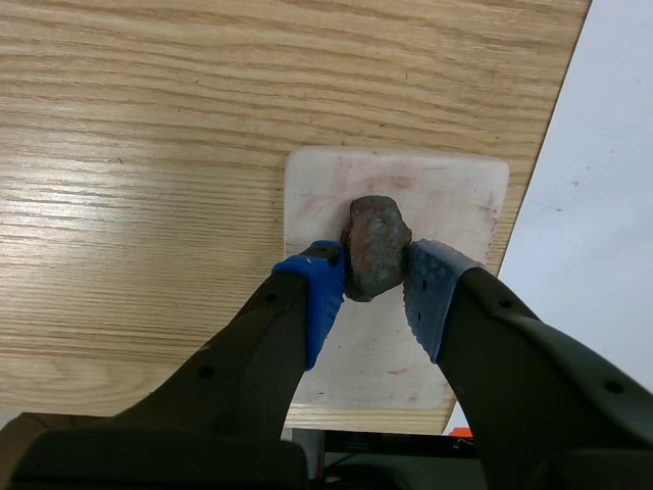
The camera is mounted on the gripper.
What's the distance from my viewpoint to the mineral located at [375, 243]?
12.3 centimetres.
Please tell me the depth of the streak plate located at [440, 189] as seen from the camera.
10.9 centimetres.
Can you tell if pixel [495, 221] is more than 4.8 centimetres away from the camera?
Yep.
i need the depth for pixel [263, 236]
12.9 centimetres.
Find the distance between pixel [519, 471] and the camera.
8.3 centimetres.
